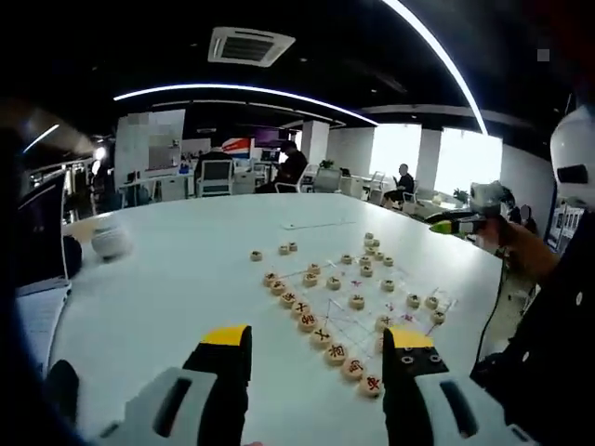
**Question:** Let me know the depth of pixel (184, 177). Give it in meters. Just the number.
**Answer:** 2.437

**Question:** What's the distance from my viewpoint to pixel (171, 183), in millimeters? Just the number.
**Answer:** 2328

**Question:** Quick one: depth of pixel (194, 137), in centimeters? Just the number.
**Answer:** 442.6

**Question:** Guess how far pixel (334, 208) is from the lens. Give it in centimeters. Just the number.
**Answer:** 92.6

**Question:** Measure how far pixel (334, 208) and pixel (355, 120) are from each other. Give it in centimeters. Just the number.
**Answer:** 558.0

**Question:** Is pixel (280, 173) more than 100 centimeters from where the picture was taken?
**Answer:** Yes.

